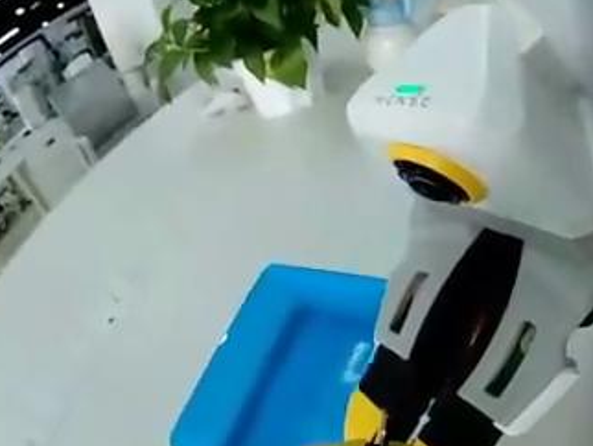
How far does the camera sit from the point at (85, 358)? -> The distance between the lens and the point at (85, 358) is 407 millimetres.
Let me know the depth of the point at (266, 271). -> In this image, the depth of the point at (266, 271) is roughly 313 millimetres.
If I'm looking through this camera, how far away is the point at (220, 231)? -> The point at (220, 231) sits 481 millimetres from the camera.
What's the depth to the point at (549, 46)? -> The image puts the point at (549, 46) at a depth of 69 millimetres.
